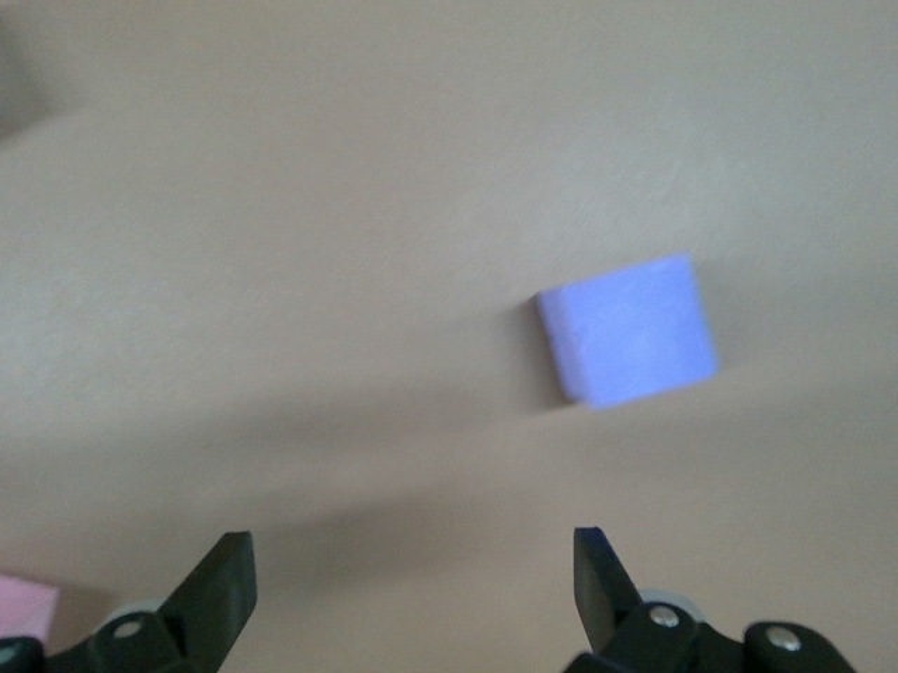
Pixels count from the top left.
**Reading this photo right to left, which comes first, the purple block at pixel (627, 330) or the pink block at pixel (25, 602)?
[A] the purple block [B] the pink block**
[A]

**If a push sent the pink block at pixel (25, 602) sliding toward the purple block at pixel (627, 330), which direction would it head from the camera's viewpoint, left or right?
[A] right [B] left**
[A]

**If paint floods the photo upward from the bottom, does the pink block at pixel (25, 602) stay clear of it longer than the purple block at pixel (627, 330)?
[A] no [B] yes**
[A]

